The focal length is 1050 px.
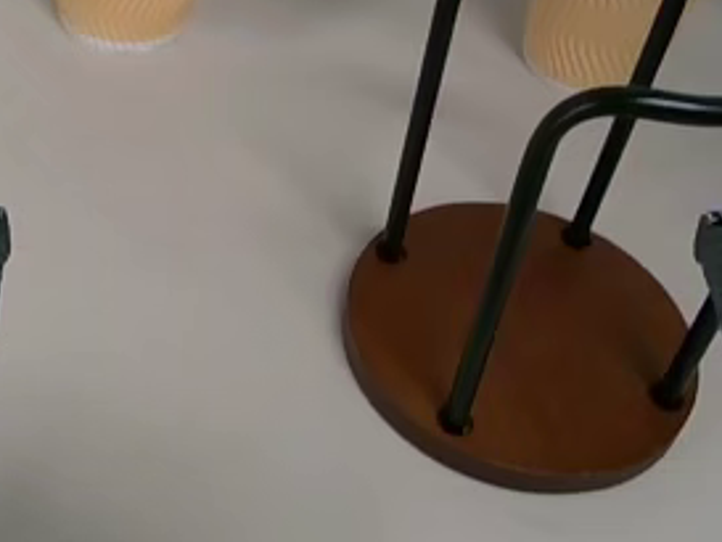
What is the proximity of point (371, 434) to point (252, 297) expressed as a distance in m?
0.057

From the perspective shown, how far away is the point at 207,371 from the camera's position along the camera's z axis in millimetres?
293

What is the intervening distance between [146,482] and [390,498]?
63 mm

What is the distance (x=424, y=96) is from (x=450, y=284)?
2.76 inches

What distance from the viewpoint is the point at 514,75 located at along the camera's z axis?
0.419 metres

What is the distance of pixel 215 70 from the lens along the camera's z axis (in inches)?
15.34

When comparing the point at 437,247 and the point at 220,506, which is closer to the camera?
the point at 220,506

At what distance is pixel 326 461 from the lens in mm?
281

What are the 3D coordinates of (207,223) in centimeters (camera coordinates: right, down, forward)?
(-5.0, -1.5, 33.3)

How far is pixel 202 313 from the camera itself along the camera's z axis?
30.8 cm

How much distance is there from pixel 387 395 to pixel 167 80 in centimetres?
16.2

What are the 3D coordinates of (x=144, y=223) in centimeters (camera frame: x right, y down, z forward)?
(-6.9, -1.5, 32.9)

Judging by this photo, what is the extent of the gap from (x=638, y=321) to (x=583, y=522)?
6.9cm

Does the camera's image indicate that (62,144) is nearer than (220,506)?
No

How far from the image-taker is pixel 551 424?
290 mm

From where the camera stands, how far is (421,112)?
27.6 centimetres

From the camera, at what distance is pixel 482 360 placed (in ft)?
0.862

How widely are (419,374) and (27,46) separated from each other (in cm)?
20.4

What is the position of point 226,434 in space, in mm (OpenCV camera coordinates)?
(-36, 44, 281)

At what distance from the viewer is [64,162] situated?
0.343 metres
